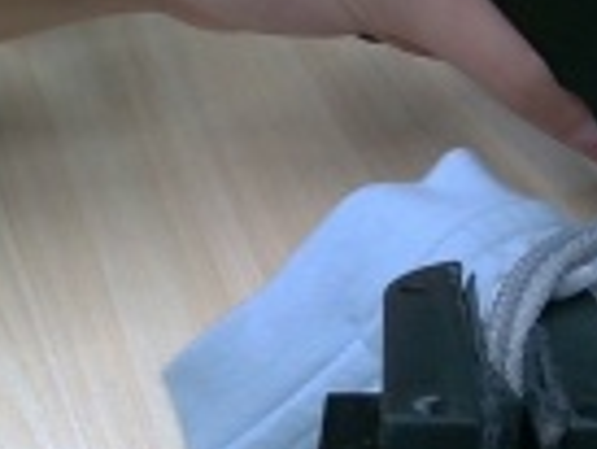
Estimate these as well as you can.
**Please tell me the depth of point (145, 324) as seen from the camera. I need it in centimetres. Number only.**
26.1

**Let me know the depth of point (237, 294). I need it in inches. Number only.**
10.2

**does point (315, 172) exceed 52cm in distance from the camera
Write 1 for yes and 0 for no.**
0

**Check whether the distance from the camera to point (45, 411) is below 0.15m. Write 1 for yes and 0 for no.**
0

